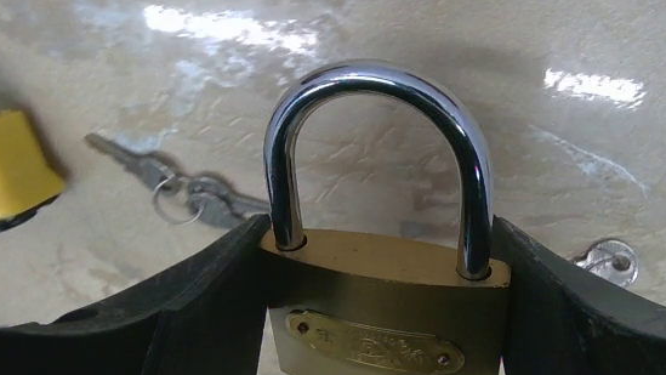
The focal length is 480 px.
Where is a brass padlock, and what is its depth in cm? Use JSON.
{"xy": [390, 322], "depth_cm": 11.7}
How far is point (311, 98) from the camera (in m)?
0.103
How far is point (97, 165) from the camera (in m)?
0.189
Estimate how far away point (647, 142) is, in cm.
15.4
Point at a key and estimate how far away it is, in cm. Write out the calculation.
Pixel: (147, 166)
Opposite edges: (87, 136), (179, 186)
Size in the image = √((179 - 87)² + (186 - 136)²) = 105 px
Physical size ≈ 4.0 cm
Depth = focal length × physical size / size in the image = 480 × 4.0 / 105 = 18.3 cm
